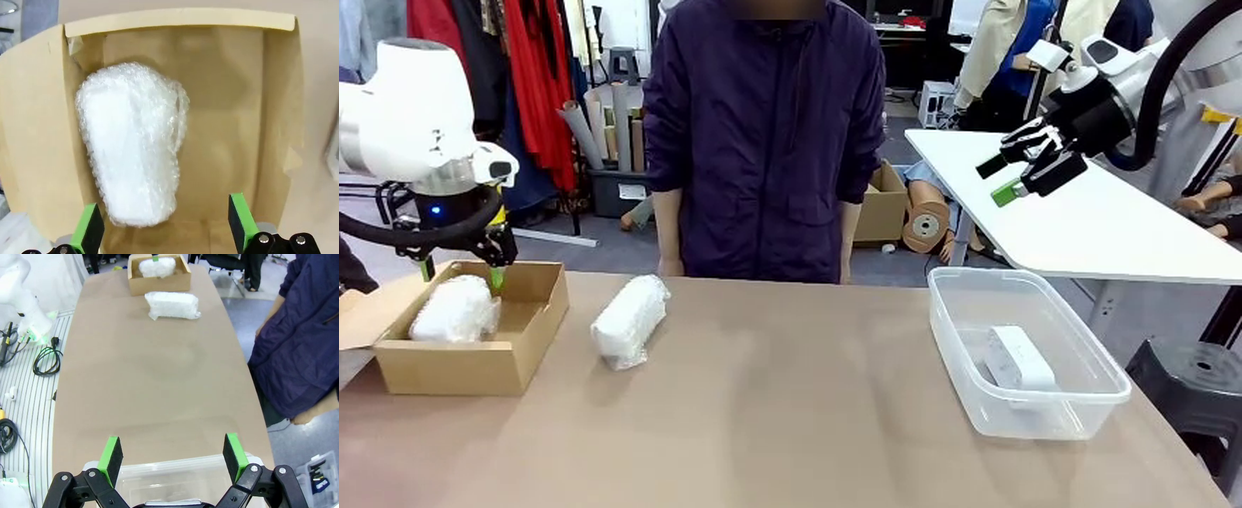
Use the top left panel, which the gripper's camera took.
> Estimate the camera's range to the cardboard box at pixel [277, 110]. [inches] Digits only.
8.1
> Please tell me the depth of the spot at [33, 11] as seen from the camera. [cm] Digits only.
108.3
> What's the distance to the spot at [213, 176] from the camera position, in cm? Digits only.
27.1
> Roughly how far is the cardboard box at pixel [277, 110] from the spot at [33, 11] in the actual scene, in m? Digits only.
1.429
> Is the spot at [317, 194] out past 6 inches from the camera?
Yes
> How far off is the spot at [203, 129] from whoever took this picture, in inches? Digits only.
10.2
